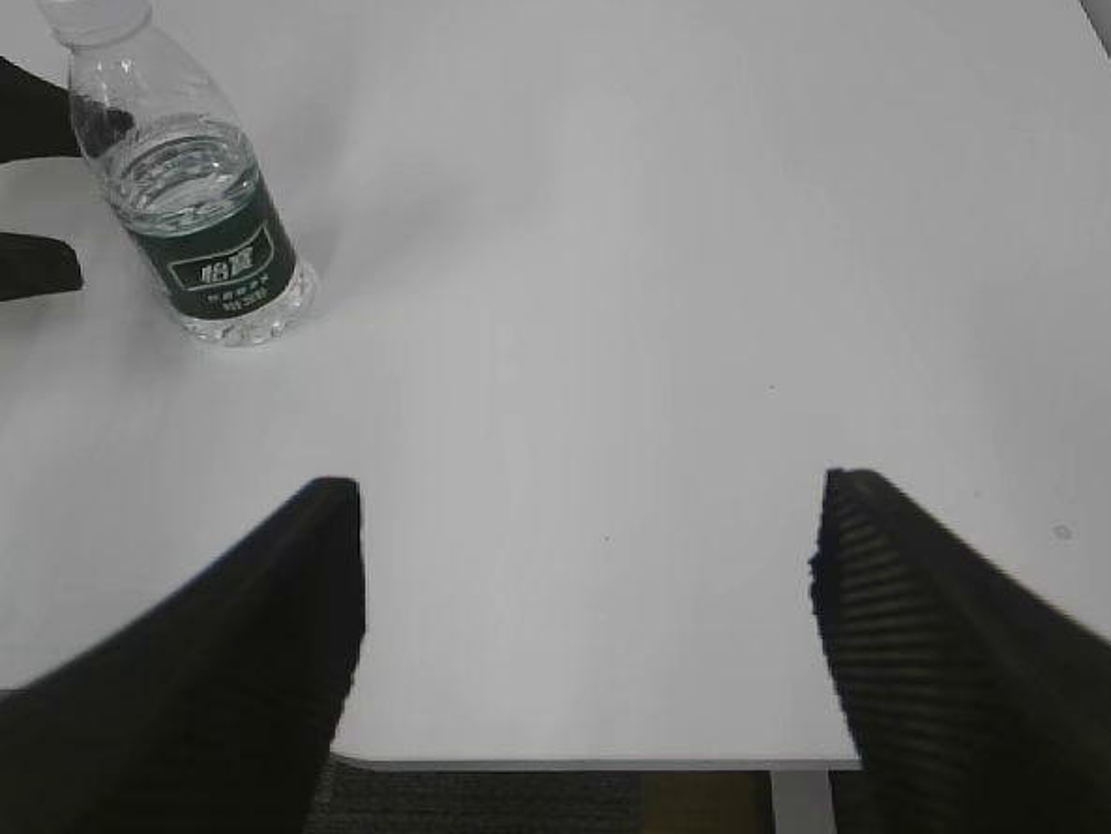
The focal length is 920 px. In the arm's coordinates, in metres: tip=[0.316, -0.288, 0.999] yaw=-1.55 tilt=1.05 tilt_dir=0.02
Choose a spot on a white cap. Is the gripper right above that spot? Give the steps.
White cap: at (94, 4)
Where the gripper would land: (581, 832)
Error right in the image ≈ -0.161 m
Error up in the image ≈ 0.225 m
Image right, in the arm's axes = (cos(yaw), sin(yaw)) = (cos(-1.55), sin(-1.55)) = (0.021, -1.000)
Image up, in the arm's axes = (-sin(yaw), cos(yaw)) = (1.000, 0.021)
Move = error right × image right + error up × image up = -0.161 × (0.021, -1.000) + 0.225 × (1.000, 0.021) = (0.222, 0.166) m
New position = tip + move = (0.316, -0.288) + (0.222, 0.166) = (0.538, -0.122) m
Length of the move = √(0.222² + 0.166²) = 0.277 m
Lined up (within 0.02 m)? 0.277 ≥ 0.02, so no
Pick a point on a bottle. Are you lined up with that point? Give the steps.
Bottle: at (169, 154)
Where the gripper would land: (581, 832)
Error right in the image ≈ -0.156 m
Error up in the image ≈ 0.219 m
Image right, in the arm's axes = (cos(yaw), sin(yaw)) = (cos(-1.55), sin(-1.55)) = (0.021, -1.000)
Image up, in the arm's axes = (-sin(yaw), cos(yaw)) = (1.000, 0.021)
Move = error right × image right + error up × image up = -0.156 × (0.021, -1.000) + 0.219 × (1.000, 0.021) = (0.216, 0.161) m
New position = tip + move = (0.316, -0.288) + (0.216, 0.161) = (0.532, -0.127) m
Length of the move = √(0.216² + 0.161²) = 0.269 m
Lined up (within 0.02 m)? 0.269 ≥ 0.02, so no
